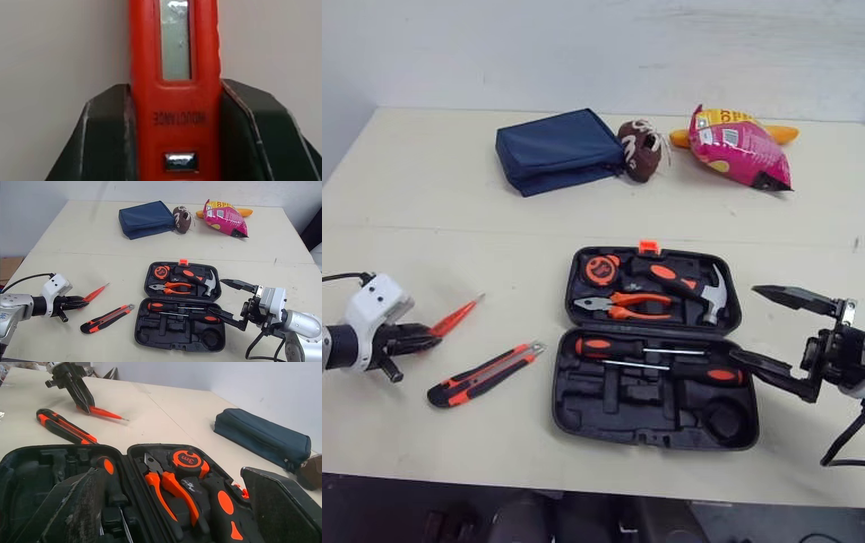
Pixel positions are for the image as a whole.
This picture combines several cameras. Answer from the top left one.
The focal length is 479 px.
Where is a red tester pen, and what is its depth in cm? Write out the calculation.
Location: (175, 30)
Edges: (131, 36), (216, 32)
Size in pixels = √((216 − 131)² + (36 − 32)²) = 85 px
Actual size ≈ 1.6 cm
Depth = focal length × actual size ÷ size in pixels = 479 × 1.6 ÷ 85 = 9.0 cm
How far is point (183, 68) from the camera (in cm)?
8.6
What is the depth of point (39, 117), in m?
0.103
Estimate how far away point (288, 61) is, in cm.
10.8
